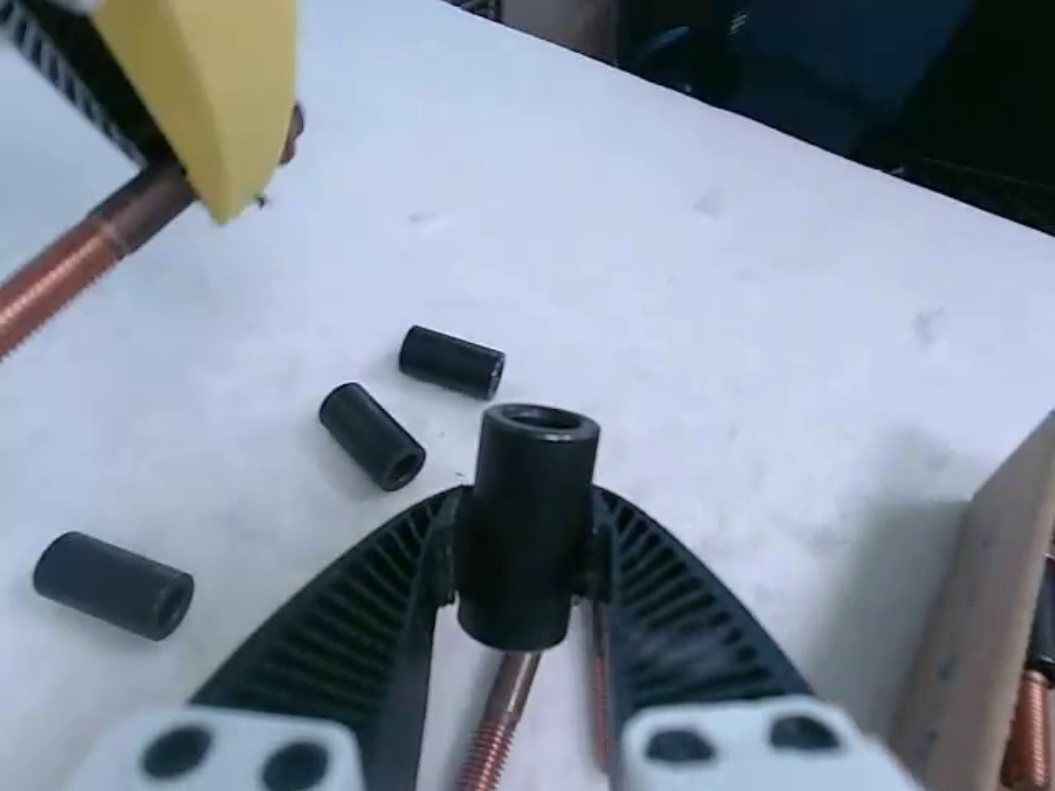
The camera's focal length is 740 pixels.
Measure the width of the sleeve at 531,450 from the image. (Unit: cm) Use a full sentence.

The physical width of the sleeve at 531,450 comes out to 2.3 cm.

